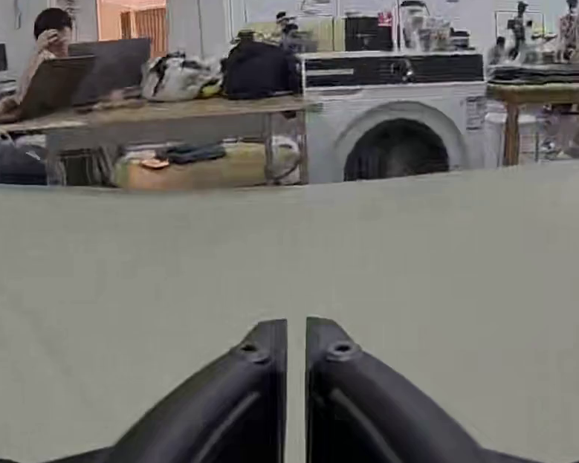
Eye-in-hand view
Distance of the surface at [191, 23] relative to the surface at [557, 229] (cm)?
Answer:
Straight line: 586 centimetres.
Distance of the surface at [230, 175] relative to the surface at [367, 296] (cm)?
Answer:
Straight line: 109 centimetres.
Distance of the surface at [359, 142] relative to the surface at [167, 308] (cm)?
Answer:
Straight line: 90 centimetres.
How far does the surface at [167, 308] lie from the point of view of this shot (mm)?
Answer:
Estimated at 511 millimetres.
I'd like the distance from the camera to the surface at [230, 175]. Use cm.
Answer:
I'd estimate 153 centimetres.
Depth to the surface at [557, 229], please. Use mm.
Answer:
628 millimetres from the camera.
